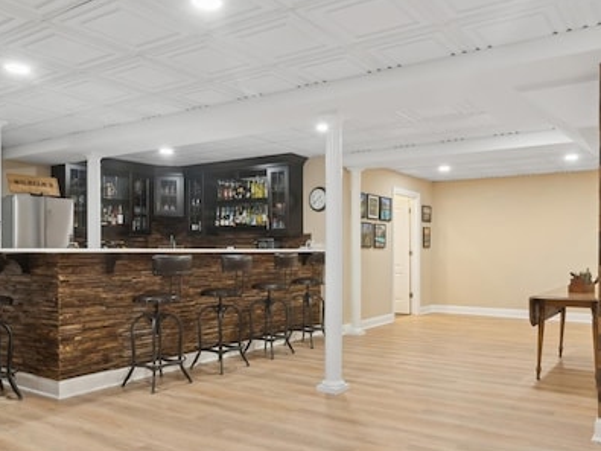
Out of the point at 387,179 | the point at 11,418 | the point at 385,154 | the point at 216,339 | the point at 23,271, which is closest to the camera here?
the point at 11,418

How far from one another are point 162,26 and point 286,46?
795mm

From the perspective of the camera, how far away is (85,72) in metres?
4.36

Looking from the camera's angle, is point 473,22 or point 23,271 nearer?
point 473,22

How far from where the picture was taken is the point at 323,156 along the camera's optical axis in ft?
24.8

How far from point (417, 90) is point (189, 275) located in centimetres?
294

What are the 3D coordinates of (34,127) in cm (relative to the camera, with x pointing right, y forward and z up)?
(-287, 619, 105)

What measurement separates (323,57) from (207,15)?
36.5 inches

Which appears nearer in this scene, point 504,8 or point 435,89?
point 504,8

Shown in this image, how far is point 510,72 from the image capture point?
145 inches

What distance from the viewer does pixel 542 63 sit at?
348 centimetres

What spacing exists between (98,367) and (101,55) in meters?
2.54

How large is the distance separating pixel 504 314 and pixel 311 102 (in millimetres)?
6328

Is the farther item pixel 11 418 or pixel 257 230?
pixel 257 230

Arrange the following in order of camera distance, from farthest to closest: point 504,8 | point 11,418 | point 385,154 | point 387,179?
point 387,179
point 385,154
point 11,418
point 504,8

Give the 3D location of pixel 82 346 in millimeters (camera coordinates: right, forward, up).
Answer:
(-1812, 4633, -1019)

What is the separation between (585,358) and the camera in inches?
225

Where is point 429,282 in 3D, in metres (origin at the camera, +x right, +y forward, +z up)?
(2.43, 10.02, -1.07)

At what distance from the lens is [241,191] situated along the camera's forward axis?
26.8ft

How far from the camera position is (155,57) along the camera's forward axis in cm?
400

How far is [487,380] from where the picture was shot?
15.8 feet

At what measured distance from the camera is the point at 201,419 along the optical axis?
3.83m

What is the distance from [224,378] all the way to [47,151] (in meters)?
3.86
